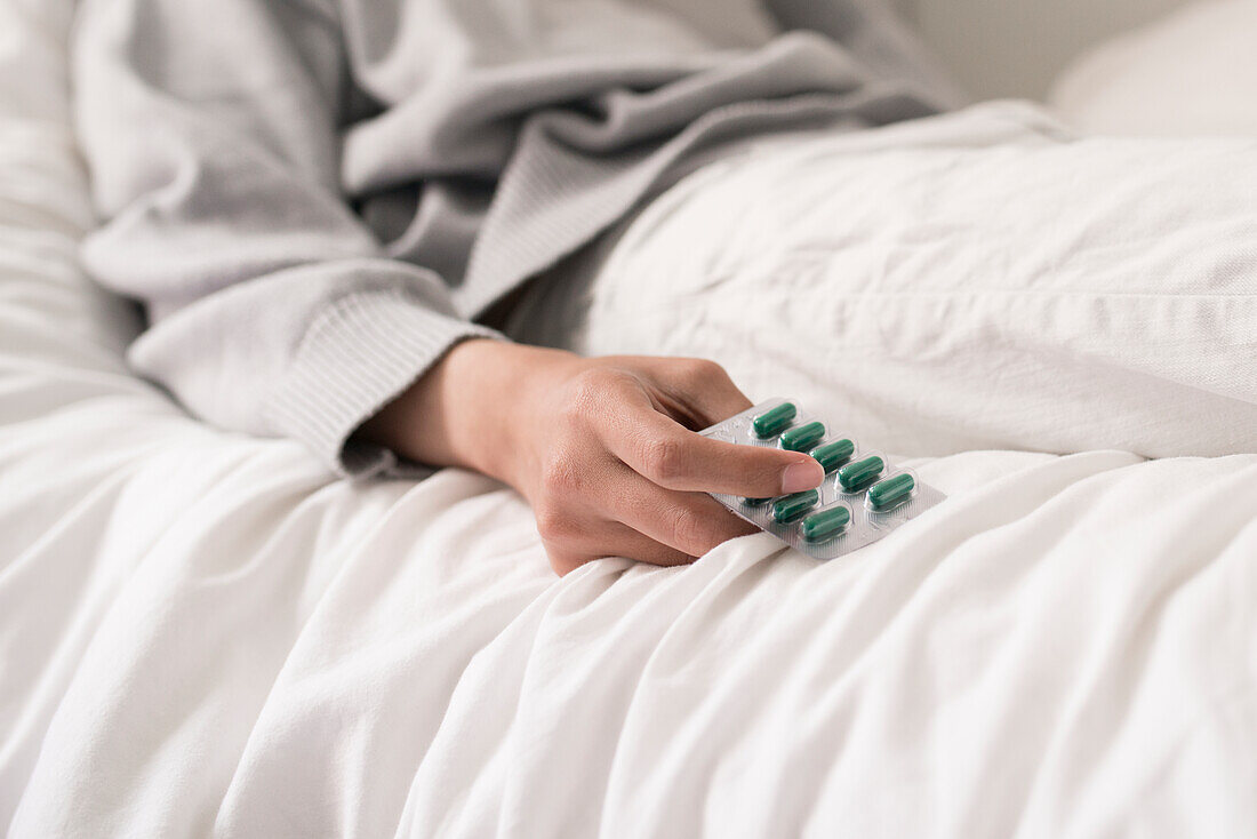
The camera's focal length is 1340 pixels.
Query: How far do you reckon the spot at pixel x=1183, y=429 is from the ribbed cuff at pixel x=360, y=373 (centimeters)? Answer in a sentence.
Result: The segment joining the spot at pixel x=1183, y=429 and the ribbed cuff at pixel x=360, y=373 has a length of 33.3 cm.
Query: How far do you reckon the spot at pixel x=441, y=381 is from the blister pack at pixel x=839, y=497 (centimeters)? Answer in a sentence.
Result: The segment joining the spot at pixel x=441, y=381 and the blister pack at pixel x=839, y=497 has a length of 20.3 cm.
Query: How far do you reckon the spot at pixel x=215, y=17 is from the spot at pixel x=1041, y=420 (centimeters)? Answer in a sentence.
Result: The segment joining the spot at pixel x=215, y=17 and the spot at pixel x=1041, y=420 has a length of 54.0 cm.
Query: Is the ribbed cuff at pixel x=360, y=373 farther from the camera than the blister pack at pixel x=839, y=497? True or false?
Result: True
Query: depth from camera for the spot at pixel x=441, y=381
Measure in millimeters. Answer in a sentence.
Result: The range from the camera to the spot at pixel x=441, y=381 is 587 mm.
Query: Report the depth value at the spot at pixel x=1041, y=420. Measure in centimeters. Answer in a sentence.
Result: From the lens, the spot at pixel x=1041, y=420 is about 49.0 cm away.
